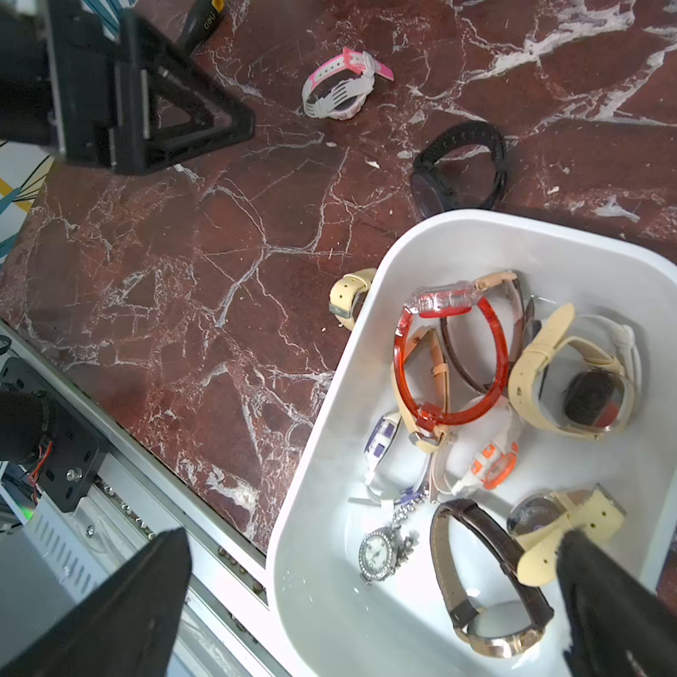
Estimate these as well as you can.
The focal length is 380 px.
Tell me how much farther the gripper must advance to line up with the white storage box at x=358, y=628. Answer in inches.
2.5

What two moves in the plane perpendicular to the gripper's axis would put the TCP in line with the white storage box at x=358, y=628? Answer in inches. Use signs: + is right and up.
(-0.2, -6.1)

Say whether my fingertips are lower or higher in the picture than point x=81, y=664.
higher

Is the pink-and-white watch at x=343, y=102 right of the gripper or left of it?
left

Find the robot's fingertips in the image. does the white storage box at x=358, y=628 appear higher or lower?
lower

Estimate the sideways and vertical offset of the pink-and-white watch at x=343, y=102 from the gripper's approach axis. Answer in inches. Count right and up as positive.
(-0.9, 4.2)

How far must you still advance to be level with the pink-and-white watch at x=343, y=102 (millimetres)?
318

